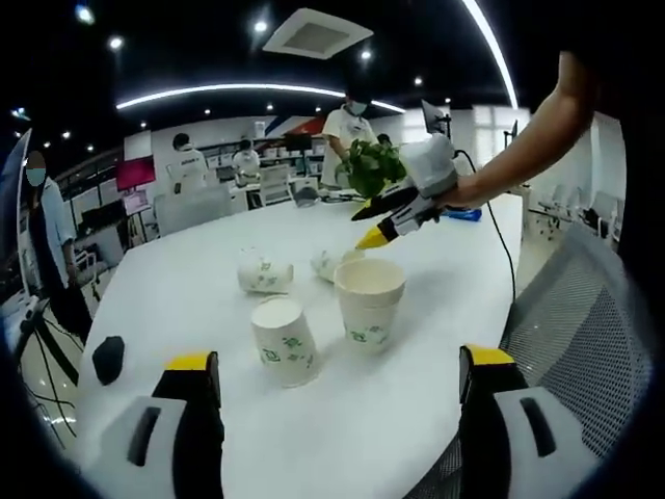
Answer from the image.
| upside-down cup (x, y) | (283, 341) |
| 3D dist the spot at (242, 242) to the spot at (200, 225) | 0.527 meters |
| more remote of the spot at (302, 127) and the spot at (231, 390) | the spot at (302, 127) |
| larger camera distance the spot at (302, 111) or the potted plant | the spot at (302, 111) |
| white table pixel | (177, 301) |
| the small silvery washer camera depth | not in this picture |
